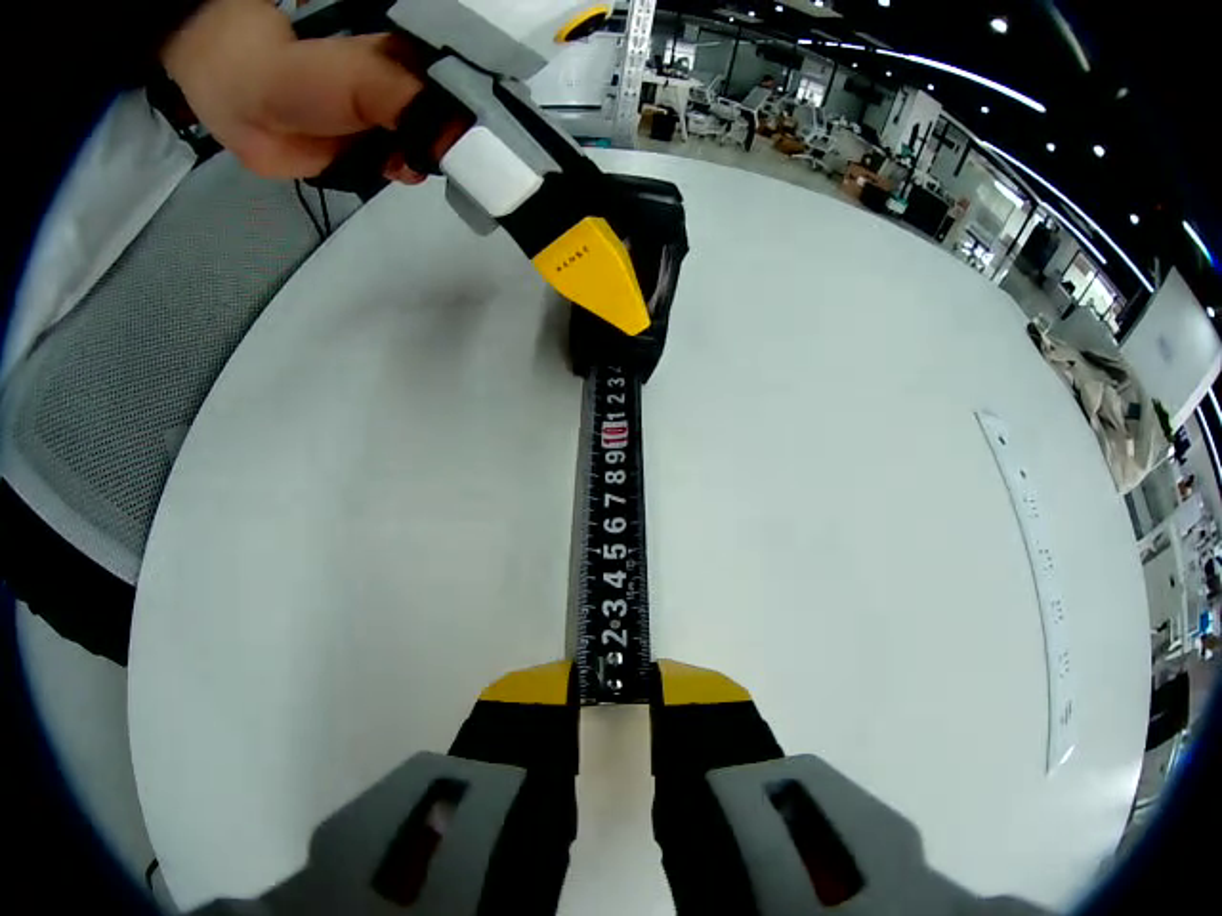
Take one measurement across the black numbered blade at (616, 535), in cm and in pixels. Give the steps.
True size ≈ 2.3 cm
Endpoints: (577, 535), (644, 535)
Apparent size = 644 - 577 = 67 px
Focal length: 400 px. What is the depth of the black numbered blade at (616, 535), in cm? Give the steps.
Distance = focal length * true size / apparent size = 400 * 2.3 / 67 = 13.7 cm
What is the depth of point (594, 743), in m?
0.112
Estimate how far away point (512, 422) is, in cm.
17.3
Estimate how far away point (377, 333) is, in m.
0.197
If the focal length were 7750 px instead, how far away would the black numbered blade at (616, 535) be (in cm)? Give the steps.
Distance = focal length * true size / apparent size = 7750 * 2.3 / 67 = 266.0 cm
